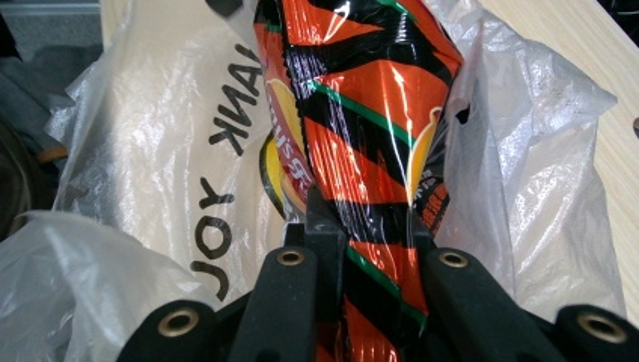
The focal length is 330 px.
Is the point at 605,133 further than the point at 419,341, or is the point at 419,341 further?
the point at 605,133

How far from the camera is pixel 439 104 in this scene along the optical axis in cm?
8.4

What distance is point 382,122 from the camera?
8.0cm

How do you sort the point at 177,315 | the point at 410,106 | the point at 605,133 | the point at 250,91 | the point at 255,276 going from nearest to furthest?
the point at 177,315 < the point at 410,106 < the point at 255,276 < the point at 250,91 < the point at 605,133

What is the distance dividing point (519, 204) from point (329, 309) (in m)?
0.21

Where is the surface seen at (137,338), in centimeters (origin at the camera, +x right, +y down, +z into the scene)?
(-3.0, 2.6, 5.3)

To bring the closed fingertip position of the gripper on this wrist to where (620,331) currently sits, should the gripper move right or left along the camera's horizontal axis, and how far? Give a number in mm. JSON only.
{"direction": "right", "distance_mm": 41}

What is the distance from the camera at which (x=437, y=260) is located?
7.2cm

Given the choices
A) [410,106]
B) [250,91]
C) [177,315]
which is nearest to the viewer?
[177,315]

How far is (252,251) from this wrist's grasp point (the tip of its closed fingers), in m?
0.14

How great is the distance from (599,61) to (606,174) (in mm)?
165

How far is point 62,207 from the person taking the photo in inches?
8.85

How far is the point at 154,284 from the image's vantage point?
0.20 m

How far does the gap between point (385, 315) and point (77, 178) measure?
0.24 m

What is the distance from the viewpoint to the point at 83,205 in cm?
22.6

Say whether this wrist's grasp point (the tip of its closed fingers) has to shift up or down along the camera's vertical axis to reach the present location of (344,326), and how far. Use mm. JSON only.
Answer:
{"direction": "down", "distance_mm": 30}

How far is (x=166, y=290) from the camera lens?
0.674 ft

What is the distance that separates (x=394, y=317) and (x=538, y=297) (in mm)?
197

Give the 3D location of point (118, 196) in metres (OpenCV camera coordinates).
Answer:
(-0.142, 0.011, 0.230)

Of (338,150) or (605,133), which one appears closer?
(338,150)

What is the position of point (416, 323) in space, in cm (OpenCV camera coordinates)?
(2.2, 3.2, 7.3)

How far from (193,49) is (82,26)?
3.438ft

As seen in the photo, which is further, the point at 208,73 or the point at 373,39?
the point at 208,73

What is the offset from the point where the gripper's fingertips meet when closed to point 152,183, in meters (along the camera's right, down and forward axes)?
(-0.130, -0.005, 0.126)

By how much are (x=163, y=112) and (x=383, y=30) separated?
229 millimetres

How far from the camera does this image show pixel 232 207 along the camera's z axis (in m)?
0.24

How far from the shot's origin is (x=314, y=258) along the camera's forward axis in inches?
2.84
